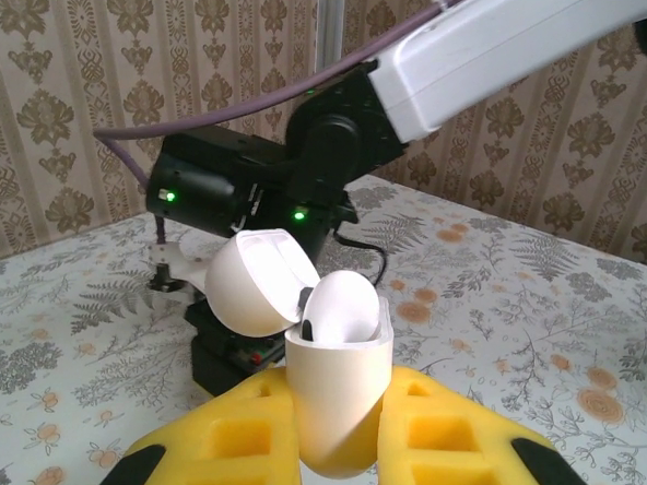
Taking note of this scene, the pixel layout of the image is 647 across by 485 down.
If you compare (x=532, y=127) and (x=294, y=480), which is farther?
(x=532, y=127)

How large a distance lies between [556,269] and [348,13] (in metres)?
0.646

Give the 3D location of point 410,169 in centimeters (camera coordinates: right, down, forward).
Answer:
(18.7, -15.6, 91.0)

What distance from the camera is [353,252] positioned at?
61.9 centimetres

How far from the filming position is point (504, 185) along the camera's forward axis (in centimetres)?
79.1

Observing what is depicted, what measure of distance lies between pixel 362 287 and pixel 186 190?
0.211m

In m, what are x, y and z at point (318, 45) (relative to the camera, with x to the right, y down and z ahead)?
(-0.010, -0.426, 0.912)

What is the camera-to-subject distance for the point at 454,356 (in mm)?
446

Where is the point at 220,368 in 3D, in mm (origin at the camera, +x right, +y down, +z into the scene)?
(-77, 94, 319)

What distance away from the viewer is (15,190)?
571 mm

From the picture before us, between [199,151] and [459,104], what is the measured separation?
6.46 inches

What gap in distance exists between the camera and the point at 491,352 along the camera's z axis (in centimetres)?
45.4

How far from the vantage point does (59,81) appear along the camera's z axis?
1.856 feet

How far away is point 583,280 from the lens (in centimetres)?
58.9

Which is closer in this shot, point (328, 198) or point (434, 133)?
point (328, 198)

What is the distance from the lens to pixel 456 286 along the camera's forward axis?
1.831ft

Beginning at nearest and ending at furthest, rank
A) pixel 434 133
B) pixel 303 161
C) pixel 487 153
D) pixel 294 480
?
pixel 294 480, pixel 303 161, pixel 487 153, pixel 434 133

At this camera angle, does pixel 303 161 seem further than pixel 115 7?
No

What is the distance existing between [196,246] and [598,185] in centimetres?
64.9

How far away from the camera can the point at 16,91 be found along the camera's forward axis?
0.534m

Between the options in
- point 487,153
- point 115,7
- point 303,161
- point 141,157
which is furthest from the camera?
point 487,153

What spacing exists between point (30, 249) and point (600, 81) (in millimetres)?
885

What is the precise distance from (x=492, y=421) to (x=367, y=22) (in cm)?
91.6
